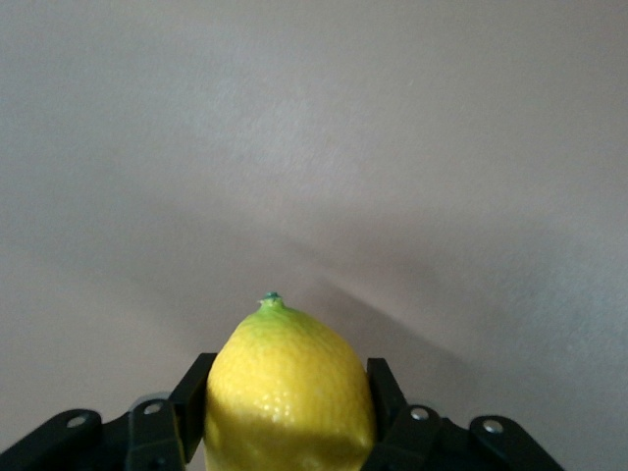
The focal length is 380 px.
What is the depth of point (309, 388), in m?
0.115
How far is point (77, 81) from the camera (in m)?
0.216
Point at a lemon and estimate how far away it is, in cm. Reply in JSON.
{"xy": [288, 404], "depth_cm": 11.1}
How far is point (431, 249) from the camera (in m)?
0.201
